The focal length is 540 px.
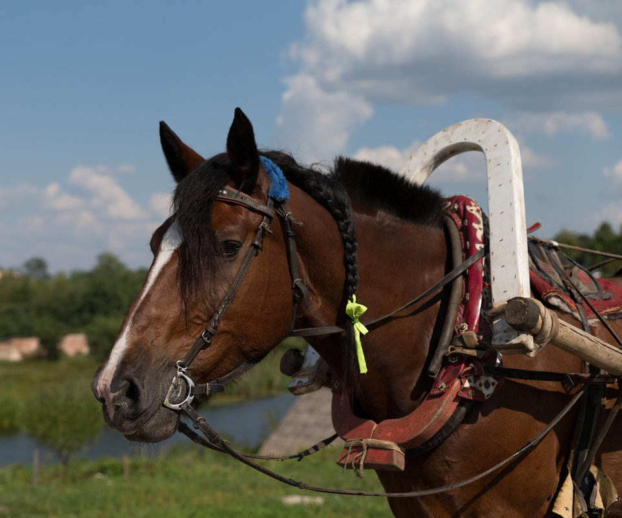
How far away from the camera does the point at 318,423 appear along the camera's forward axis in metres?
18.1

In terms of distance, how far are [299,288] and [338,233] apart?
1.01 ft

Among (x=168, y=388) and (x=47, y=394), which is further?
(x=47, y=394)

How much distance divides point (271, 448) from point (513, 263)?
16.7 m

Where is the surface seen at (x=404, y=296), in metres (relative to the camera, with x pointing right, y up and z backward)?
(0.41, -0.16, -2.39)

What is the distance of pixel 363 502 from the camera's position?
938 centimetres

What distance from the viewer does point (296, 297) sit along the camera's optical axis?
2.15 m

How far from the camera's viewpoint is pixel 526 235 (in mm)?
2311

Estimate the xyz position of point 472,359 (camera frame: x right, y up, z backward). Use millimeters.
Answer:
(672, -419, -2268)

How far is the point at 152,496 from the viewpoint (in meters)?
10.4

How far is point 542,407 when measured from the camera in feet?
7.64

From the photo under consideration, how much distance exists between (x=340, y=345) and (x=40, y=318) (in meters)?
63.1

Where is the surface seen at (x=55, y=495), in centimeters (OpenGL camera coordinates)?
(-525, -485, -1118)

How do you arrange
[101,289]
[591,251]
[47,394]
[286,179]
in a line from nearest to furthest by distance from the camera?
[286,179], [591,251], [47,394], [101,289]

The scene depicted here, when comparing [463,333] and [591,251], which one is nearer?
[463,333]

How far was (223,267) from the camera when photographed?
2.00 metres

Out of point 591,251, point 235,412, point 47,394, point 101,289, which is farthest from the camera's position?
point 101,289

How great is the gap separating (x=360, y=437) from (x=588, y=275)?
1510 millimetres

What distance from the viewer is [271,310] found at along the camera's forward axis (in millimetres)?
2092

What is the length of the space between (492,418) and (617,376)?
2.07ft

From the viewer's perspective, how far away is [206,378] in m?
2.04

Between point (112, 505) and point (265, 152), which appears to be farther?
point (112, 505)

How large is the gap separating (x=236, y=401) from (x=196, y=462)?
56.0 ft
